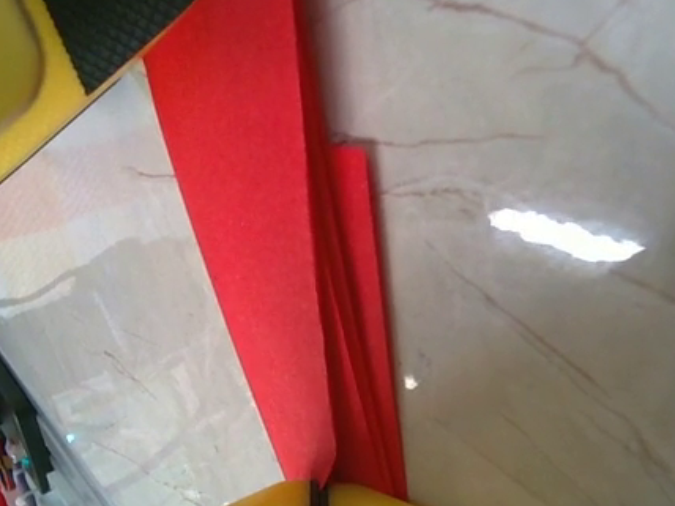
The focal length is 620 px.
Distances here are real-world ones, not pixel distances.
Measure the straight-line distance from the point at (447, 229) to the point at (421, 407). 2.4 centimetres.
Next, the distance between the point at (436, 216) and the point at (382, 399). 2.7 centimetres.
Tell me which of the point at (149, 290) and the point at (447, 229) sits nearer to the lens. The point at (447, 229).
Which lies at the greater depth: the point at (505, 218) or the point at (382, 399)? The point at (382, 399).
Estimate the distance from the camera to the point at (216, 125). 8.2 centimetres.
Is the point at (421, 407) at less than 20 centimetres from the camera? Yes.
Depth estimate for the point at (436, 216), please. 6.3 centimetres.
